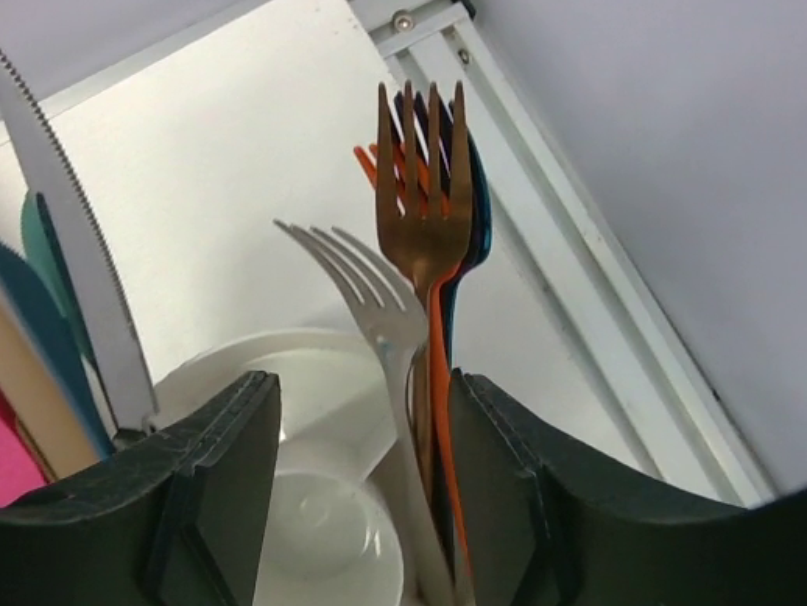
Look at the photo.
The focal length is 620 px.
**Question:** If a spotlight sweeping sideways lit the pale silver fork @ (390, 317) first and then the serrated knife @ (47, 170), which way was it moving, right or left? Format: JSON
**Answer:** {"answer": "left"}

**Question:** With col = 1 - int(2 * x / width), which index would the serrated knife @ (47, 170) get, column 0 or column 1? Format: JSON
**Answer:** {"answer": "column 1"}

